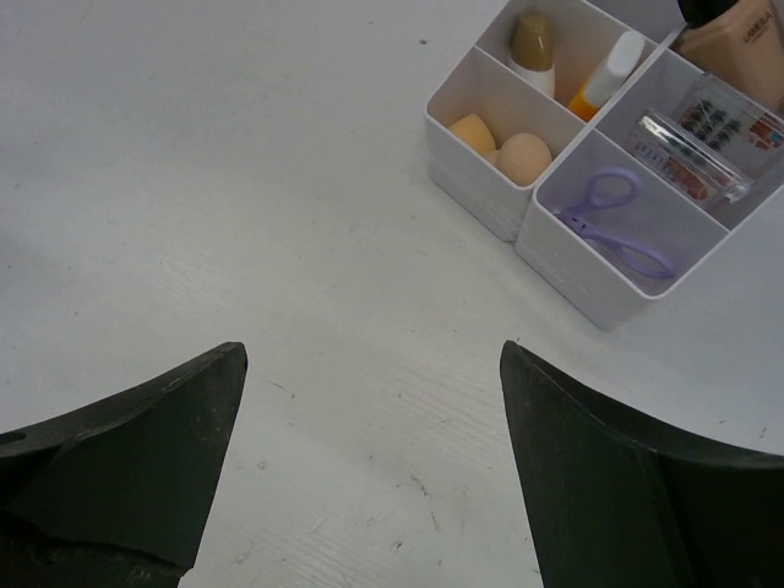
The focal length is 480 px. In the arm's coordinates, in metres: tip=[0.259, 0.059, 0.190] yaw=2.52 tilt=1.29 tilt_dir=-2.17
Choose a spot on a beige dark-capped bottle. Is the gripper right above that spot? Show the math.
Beige dark-capped bottle: pixel (730, 39)
Where the gripper would land: (403, 432)
Gap right in the picture: about 0.169 m
Gap up in the picture: about 0.169 m
Picture right, in the arm's axes = (cos(yaw), sin(yaw)) = (cos(2.52), sin(2.52)) = (-0.813, 0.582)
Picture up, in the arm's axes = (-sin(yaw), cos(yaw)) = (-0.582, -0.813)
Move = gap right * picture right + gap up * picture up = 0.169 * (-0.813, 0.582) + 0.169 * (-0.582, -0.813) = (-0.236, -0.039) m
New position = tip + move = (0.259, 0.059) + (-0.236, -0.039) = (0.023, 0.020) m
Length of the move = sqrt((-0.236)^2 + (-0.039)^2) = 0.239 m
Lined up (within 0.02 m)? 0.239 >= 0.02, so no
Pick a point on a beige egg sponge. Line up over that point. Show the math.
Beige egg sponge: pixel (523, 156)
Where the gripper would land: (403, 432)
Gap right in the picture: about 0.079 m
Gap up in the picture: about 0.158 m
Picture right, in the arm's axes = (cos(yaw), sin(yaw)) = (cos(2.52), sin(2.52)) = (-0.813, 0.582)
Picture up, in the arm's axes = (-sin(yaw), cos(yaw)) = (-0.582, -0.813)
Move = gap right * picture right + gap up * picture up = 0.079 * (-0.813, 0.582) + 0.158 * (-0.582, -0.813) = (-0.156, -0.082) m
New position = tip + move = (0.259, 0.059) + (-0.156, -0.082) = (0.103, -0.023) m
Length of the move = sqrt((-0.156)^2 + (-0.082)^2) = 0.176 m
Lined up already (within 0.02 m)? 0.176 >= 0.02, so no
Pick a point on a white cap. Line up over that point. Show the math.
White cap: pixel (619, 64)
Where the gripper would land: (403, 432)
Gap right in the picture: about 0.123 m
Gap up in the picture: about 0.174 m
Picture right, in the arm's axes = (cos(yaw), sin(yaw)) = (cos(2.52), sin(2.52)) = (-0.813, 0.582)
Picture up, in the arm's axes = (-sin(yaw), cos(yaw)) = (-0.582, -0.813)
Move = gap right * picture right + gap up * picture up = 0.123 * (-0.813, 0.582) + 0.174 * (-0.582, -0.813) = (-0.201, -0.070) m
New position = tip + move = (0.259, 0.059) + (-0.201, -0.070) = (0.058, -0.011) m
Length of the move = sqrt((-0.201)^2 + (-0.070)^2) = 0.213 m
Lined up already (within 0.02 m)? 0.213 >= 0.02, so no
